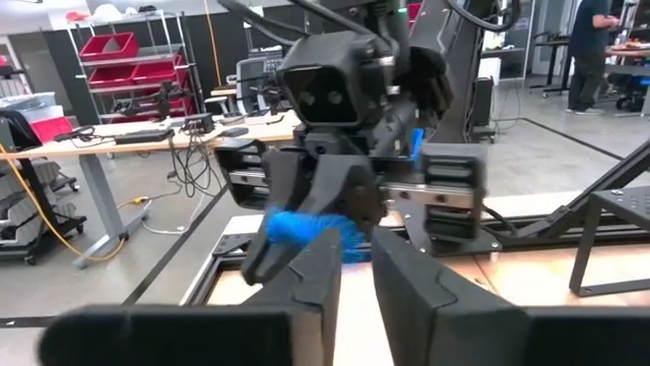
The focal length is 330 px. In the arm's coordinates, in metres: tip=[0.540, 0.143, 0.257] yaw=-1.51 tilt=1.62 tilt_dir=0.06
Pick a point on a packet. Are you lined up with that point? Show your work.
Packet: pixel (300, 226)
Spot straight below the gripper: below the picture
Error right in the picture ~ -0.026 m
Error up in the picture ~ 0.049 m
Picture right, in the arm's axes = (cos(yaw), sin(yaw)) = (cos(-1.51), sin(-1.51)) = (0.061, -0.998)
Picture up, in the arm's axes = (-sin(yaw), cos(yaw)) = (0.998, 0.061)
Move = error right * picture right + error up * picture up = -0.026 * (0.061, -0.998) + 0.049 * (0.998, 0.061) = (0.047, 0.029) m
New position = tip + move = (0.540, 0.143) + (0.047, 0.029) = (0.587, 0.172) m
Length of the move = sqrt(0.047**2 + 0.029**2) = 0.055 m
Lined up (within 0.02 m)? 0.055 >= 0.02, so no
